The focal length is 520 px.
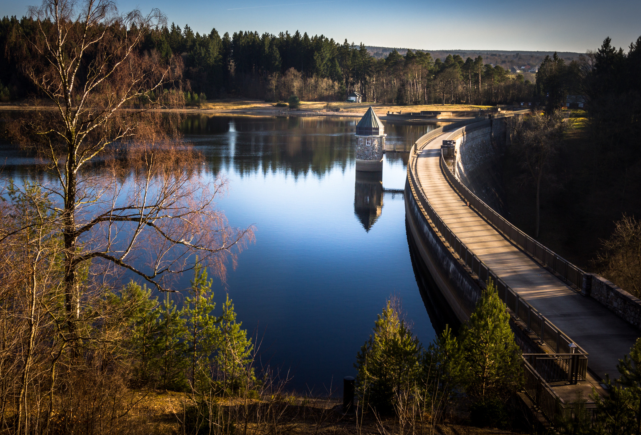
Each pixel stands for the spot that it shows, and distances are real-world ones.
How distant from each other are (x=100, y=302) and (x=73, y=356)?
1.37 metres

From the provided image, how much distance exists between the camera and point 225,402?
44.0 ft

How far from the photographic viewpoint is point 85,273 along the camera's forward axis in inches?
537

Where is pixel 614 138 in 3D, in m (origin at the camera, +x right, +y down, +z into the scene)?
(31.47, -8.44, 55.57)

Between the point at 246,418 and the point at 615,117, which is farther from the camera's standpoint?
the point at 615,117

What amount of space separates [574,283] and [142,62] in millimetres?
16739

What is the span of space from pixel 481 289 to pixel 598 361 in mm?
5940

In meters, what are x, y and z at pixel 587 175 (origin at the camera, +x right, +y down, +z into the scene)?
(28.22, -4.44, 54.83)

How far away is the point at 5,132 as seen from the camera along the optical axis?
46.7 ft

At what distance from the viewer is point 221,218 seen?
19101mm

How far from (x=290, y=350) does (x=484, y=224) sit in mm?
14328

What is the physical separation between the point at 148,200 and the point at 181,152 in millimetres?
10109

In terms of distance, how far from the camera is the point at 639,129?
173ft

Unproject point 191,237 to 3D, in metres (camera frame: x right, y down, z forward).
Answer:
(-3.69, 0.58, 14.81)

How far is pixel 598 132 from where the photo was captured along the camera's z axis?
55.7 metres

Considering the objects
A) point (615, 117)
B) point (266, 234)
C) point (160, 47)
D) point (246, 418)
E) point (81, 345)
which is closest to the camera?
point (246, 418)

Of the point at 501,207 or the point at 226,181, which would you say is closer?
the point at 226,181

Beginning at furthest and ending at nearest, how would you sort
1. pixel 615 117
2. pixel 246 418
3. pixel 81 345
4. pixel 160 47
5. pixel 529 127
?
pixel 529 127
pixel 615 117
pixel 160 47
pixel 81 345
pixel 246 418

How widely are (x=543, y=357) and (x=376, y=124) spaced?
47.0m

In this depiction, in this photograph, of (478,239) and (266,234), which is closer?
(478,239)

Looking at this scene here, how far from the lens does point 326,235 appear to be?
36225mm

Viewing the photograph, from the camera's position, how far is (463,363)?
12.8 meters

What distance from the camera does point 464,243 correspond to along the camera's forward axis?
990 inches
